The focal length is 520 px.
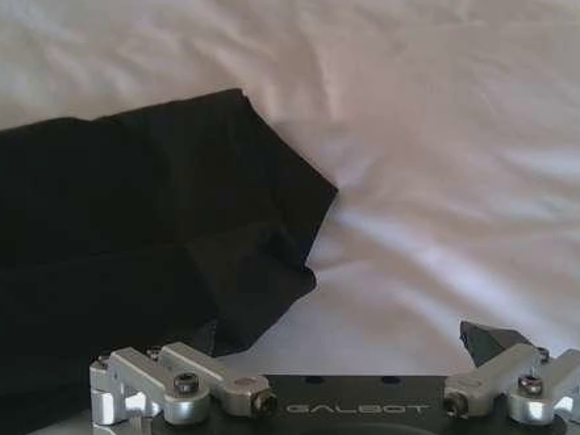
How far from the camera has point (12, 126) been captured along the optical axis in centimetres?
32.3

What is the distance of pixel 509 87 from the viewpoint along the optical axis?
340 millimetres

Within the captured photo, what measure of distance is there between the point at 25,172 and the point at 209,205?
0.100 m

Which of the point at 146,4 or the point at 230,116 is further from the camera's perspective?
the point at 146,4

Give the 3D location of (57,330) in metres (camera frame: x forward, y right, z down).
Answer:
(0.226, -0.100, 0.049)

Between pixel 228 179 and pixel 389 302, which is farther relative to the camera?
pixel 228 179

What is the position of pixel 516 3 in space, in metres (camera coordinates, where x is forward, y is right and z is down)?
(0.419, 0.190, -0.180)

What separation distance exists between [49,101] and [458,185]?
26.2 cm

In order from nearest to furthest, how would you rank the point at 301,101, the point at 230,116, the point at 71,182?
the point at 71,182 → the point at 230,116 → the point at 301,101

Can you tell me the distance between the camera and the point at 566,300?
24.5cm

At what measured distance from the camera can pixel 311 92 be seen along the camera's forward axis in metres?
0.345

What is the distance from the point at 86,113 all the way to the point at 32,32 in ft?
0.368

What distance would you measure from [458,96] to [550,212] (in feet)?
0.333

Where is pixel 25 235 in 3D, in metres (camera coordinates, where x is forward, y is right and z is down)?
(0.257, -0.129, 0.009)

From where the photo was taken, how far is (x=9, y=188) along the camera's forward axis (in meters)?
0.272

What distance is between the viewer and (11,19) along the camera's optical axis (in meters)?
0.400

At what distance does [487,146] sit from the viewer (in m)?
0.306

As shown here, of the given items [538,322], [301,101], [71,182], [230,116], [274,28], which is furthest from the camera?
[274,28]

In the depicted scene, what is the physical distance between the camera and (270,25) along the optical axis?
0.399 metres

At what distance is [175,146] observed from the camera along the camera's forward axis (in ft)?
0.975

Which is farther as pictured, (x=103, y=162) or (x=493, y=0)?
(x=493, y=0)

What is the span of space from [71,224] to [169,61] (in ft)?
0.515

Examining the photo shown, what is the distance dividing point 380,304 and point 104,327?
0.127m
